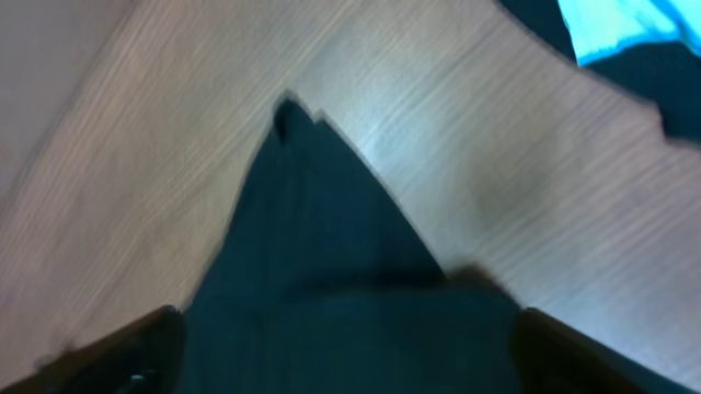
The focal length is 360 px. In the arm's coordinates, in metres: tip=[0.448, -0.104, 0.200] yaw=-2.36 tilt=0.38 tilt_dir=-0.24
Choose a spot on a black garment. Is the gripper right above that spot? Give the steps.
Black garment: at (655, 69)
Spot straight below the gripper: (400, 212)
Error right in the picture ≈ 0.167 m
Error up in the picture ≈ 0.103 m
Picture right, in the arm's axes = (cos(yaw), sin(yaw)) = (cos(-2.36), sin(-2.36)) = (-0.710, -0.704)
Picture up, in the arm's axes = (-sin(yaw), cos(yaw)) = (0.704, -0.710)
Move = error right * picture right + error up * picture up = 0.167 * (-0.710, -0.704) + 0.103 * (0.704, -0.710) = (-0.046, -0.191) m
New position = tip + move = (0.448, -0.104) + (-0.046, -0.191) = (0.402, -0.295) m
Distance to move = sqrt((-0.046)^2 + (-0.191)^2) = 0.196 m
Lined up (within 0.02 m)? 0.196 >= 0.02, so no
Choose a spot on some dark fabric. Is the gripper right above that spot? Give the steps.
Dark fabric: at (322, 315)
Spot straight below the gripper: (400, 212)
Error right in the picture ≈ -0.068 m
Error up in the picture ≈ -0.096 m
Picture right, in the arm's axes = (cos(yaw), sin(yaw)) = (cos(-2.36), sin(-2.36)) = (-0.710, -0.704)
Picture up, in the arm's axes = (-sin(yaw), cos(yaw)) = (0.704, -0.710)
Move = error right * picture right + error up * picture up = -0.068 * (-0.710, -0.704) + (-0.096) * (0.704, -0.710) = (-0.019, 0.116) m
New position = tip + move = (0.448, -0.104) + (-0.019, 0.116) = (0.429, 0.012) m
Distance to move = sqrt((-0.019)^2 + 0.116^2) = 0.118 m
Lined up (within 0.02 m)? 0.118 >= 0.02, so no
